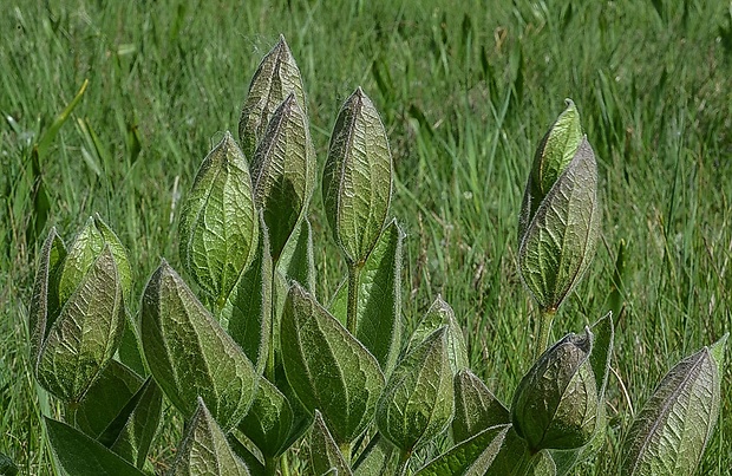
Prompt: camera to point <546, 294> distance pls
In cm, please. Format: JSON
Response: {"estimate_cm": 52.2}

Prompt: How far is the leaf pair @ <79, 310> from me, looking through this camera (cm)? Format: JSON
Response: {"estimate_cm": 47.4}

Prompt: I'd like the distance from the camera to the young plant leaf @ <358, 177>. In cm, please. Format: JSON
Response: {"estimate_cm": 50.1}

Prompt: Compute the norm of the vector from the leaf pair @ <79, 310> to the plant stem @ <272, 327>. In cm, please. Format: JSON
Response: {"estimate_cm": 6.8}

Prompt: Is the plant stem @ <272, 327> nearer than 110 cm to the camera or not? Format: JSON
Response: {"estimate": true}

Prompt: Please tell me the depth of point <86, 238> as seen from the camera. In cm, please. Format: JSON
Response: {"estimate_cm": 49.8}

